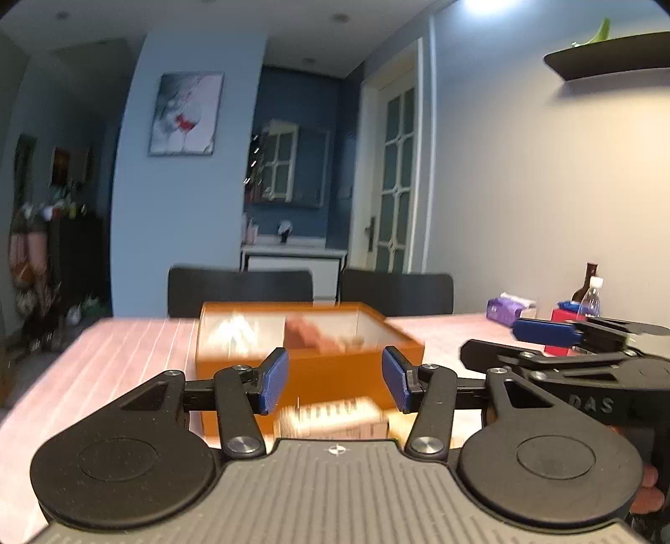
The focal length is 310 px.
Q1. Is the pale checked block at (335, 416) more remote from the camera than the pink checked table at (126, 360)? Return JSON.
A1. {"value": false}

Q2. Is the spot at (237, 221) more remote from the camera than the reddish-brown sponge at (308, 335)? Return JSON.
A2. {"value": true}

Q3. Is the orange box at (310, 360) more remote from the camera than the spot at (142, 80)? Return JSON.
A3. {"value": false}

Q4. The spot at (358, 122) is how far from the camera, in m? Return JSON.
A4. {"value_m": 2.16}

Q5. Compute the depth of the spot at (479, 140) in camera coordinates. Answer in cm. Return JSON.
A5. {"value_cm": 111}

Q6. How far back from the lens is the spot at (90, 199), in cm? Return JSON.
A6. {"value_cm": 298}

